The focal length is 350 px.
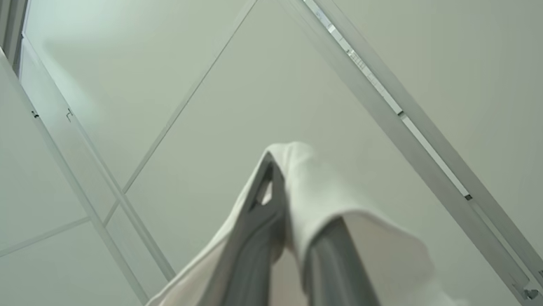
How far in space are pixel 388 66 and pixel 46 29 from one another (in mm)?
1045

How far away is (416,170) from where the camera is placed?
0.572 m

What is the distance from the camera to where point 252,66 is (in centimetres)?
67.2

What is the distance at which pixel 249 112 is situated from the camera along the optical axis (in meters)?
0.705

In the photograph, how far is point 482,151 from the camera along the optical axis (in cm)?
51.4

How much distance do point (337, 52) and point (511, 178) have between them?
0.334 meters

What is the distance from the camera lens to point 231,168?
2.542 feet

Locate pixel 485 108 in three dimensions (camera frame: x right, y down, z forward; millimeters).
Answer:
(314, -65, 495)

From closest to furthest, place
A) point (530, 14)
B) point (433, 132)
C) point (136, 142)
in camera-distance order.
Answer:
point (530, 14), point (433, 132), point (136, 142)

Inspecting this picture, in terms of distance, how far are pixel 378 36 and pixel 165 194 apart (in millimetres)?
649

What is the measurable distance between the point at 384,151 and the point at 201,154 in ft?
1.348

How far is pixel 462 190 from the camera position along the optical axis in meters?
0.548

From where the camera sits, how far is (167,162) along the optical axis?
863 mm

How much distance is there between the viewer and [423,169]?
567 mm

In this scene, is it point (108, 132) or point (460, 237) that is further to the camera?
point (108, 132)

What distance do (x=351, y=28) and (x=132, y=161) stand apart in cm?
65.4

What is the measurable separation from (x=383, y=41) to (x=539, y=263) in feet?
1.364

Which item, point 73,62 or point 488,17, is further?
point 73,62

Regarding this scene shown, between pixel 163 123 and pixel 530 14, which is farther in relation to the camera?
pixel 163 123

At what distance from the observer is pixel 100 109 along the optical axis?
37.36 inches

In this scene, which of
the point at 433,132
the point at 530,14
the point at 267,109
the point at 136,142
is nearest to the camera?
the point at 530,14

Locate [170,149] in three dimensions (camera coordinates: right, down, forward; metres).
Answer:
(-0.246, -0.007, 0.845)

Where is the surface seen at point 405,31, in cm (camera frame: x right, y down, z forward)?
(21.2, -19.2, 53.0)
